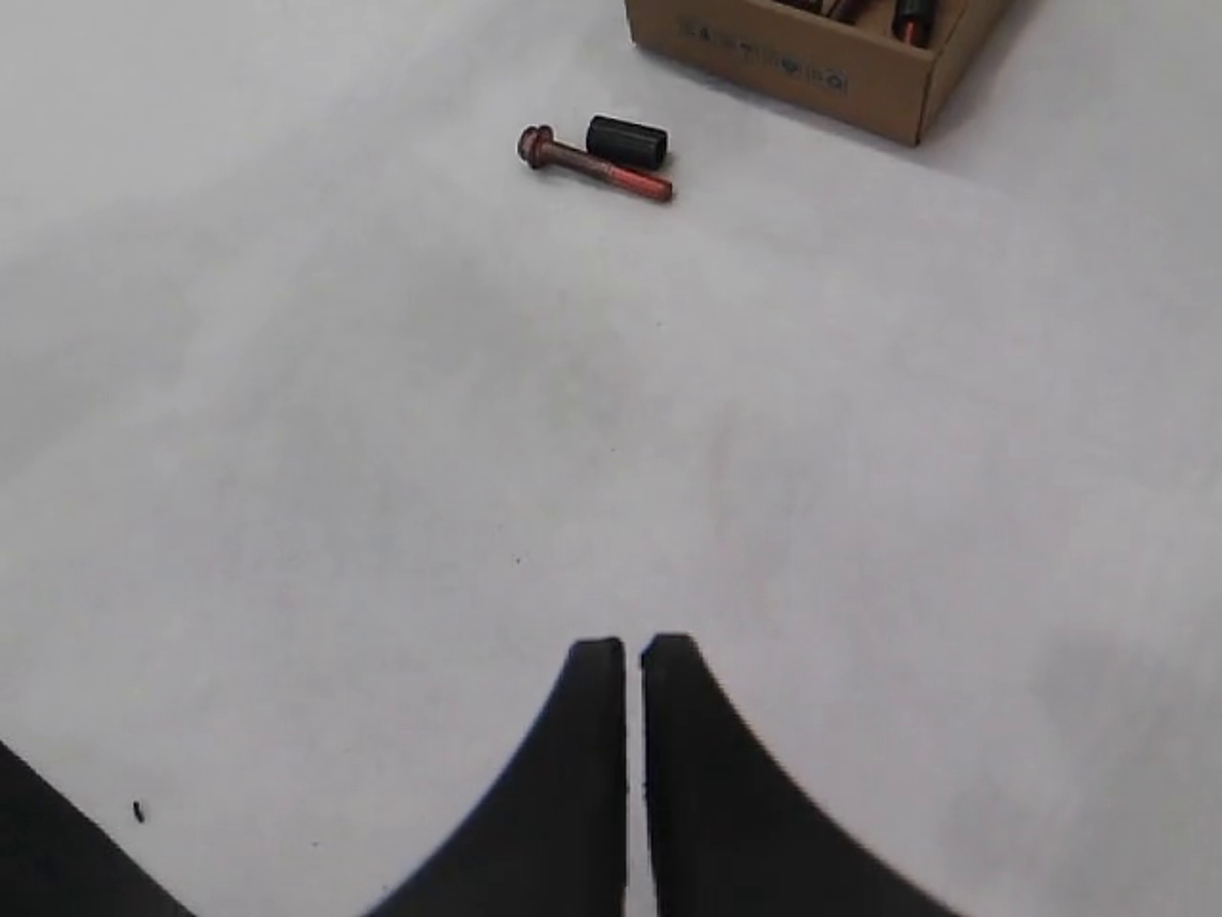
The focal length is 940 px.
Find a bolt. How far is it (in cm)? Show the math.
Location: (596, 167)
Endpoints: (518, 141), (669, 182)
Size in pixels = √((669 − 518)² + (182 − 141)²) = 156 px
True size ≈ 7.4 cm
Depth = focal length × true size ÷ size in pixels = 940 × 7.4 ÷ 156 = 44.6 cm
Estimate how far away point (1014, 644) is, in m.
0.33
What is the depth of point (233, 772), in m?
0.35
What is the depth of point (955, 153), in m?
0.41
